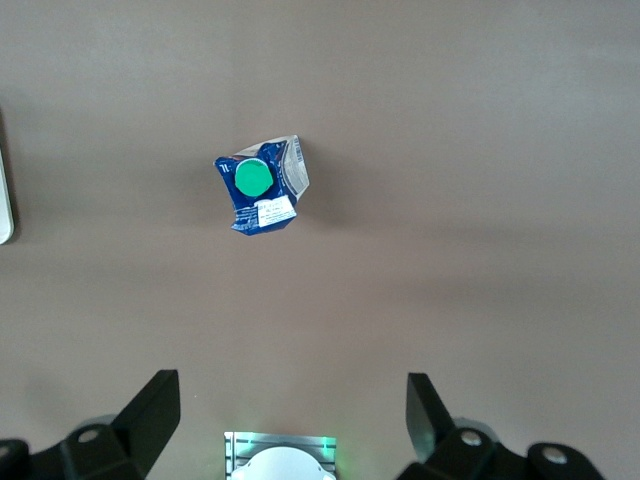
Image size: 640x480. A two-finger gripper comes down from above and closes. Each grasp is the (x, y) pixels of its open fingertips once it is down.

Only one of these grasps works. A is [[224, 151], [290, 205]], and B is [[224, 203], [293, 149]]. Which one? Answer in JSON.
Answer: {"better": "B", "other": "finger_hits_object"}

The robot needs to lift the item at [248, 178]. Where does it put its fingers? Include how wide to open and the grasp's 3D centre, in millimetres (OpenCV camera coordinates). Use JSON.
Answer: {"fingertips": [[226, 200], [299, 179]], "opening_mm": 75, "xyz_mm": [-58, -50, 376]}

